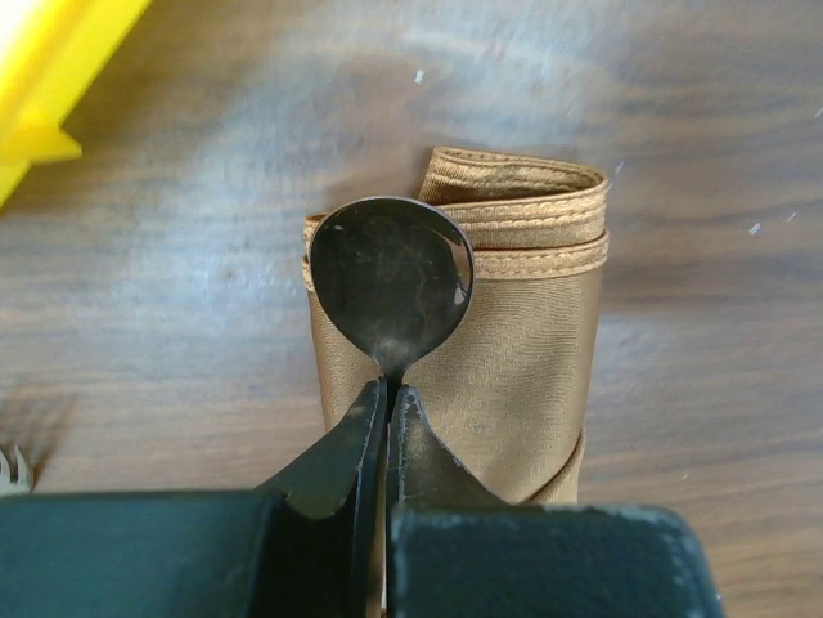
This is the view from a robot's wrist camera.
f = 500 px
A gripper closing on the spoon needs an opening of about 40 millimeters.
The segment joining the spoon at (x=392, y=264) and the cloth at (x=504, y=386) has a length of 63 millimeters.
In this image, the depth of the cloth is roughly 159 millimeters.
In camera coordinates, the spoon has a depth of 119 millimeters.
